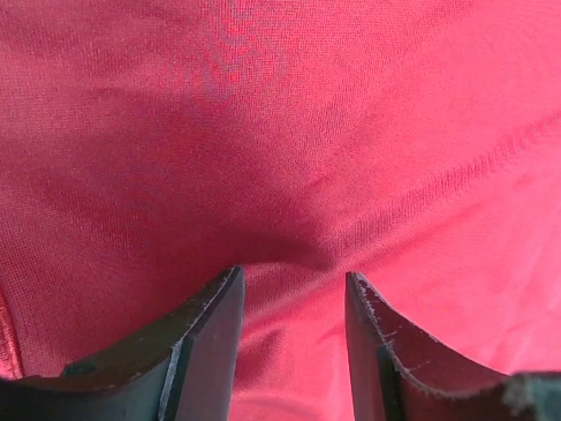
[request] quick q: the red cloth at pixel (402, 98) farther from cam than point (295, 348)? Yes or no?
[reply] no
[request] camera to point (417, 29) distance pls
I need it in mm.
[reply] 125 millimeters
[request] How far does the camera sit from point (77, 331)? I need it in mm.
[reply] 143 millimeters
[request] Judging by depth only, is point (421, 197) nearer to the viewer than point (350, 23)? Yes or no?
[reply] no
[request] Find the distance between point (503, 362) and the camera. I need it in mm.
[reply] 258 millimeters
